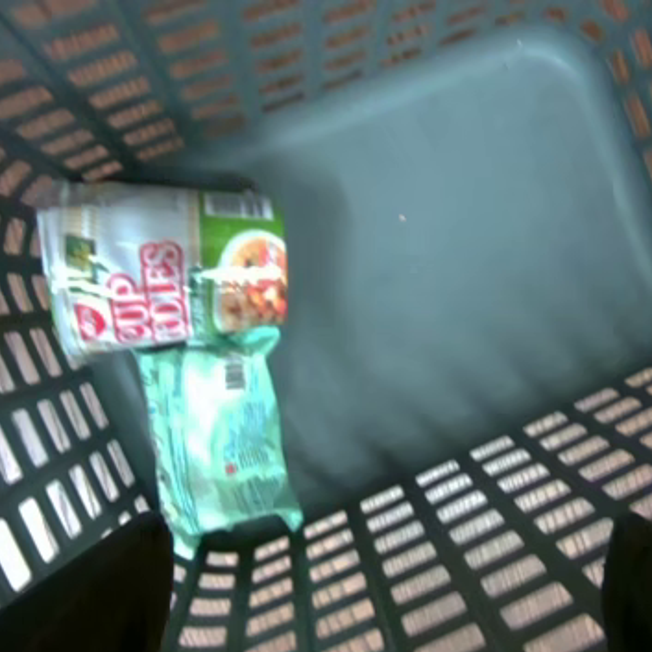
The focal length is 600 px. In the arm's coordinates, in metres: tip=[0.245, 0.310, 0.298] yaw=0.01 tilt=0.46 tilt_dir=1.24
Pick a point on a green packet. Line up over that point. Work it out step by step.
Green packet: at (205, 381)
Where the gripper would land: (304, 376)
Offset right in the picture ≈ -0.055 m
Offset up in the picture ≈ 0.001 m
Picture right, in the arm's axes = (cos(yaw), sin(yaw)) = (cos(0.01), sin(0.01)) = (1.000, 0.010)
Picture up, in the arm's axes = (-sin(yaw), cos(yaw)) = (-0.010, 1.000)
Move = offset right × picture right + offset up × picture up = -0.055 × (1.000, 0.010) + 0.001 × (-0.010, 1.000) = (-0.055, 0.000) m
Goal = tip + move = (0.245, 0.310) + (-0.055, 0.000) = (0.190, 0.310) m
Distance to move = √((-0.055)² + 0.000²) = 0.055 m
Lined up before the move (within 0.02 m)? 0.055 ≥ 0.02, so no
